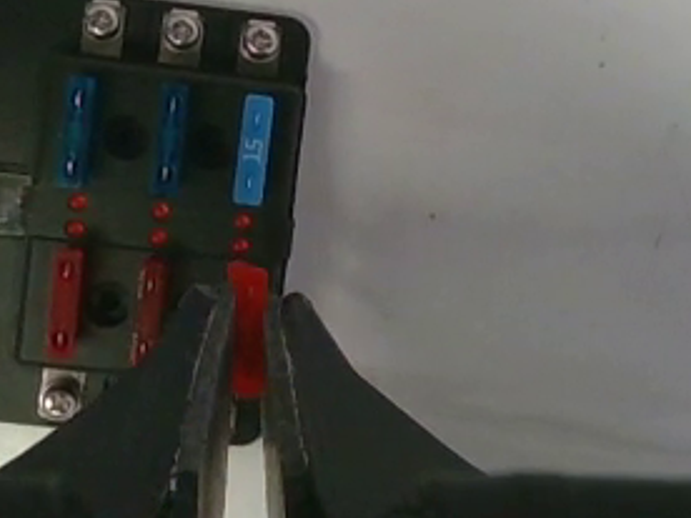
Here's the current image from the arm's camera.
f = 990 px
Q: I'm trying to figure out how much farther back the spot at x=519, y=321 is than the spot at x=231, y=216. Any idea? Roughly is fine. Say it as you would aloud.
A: thirty-two millimetres
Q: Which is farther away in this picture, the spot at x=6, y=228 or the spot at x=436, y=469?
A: the spot at x=6, y=228
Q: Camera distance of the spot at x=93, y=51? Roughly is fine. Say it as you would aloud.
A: one hundred eighty-four millimetres
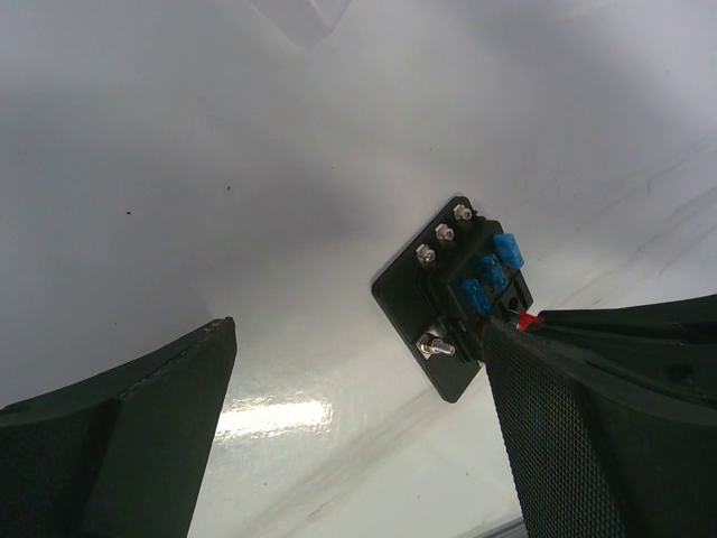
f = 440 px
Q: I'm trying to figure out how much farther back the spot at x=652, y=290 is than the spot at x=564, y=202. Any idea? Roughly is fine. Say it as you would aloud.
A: ninety-six millimetres
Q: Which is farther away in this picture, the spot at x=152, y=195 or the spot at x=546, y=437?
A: the spot at x=152, y=195
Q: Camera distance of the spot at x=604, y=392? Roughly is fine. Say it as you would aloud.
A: eighty millimetres
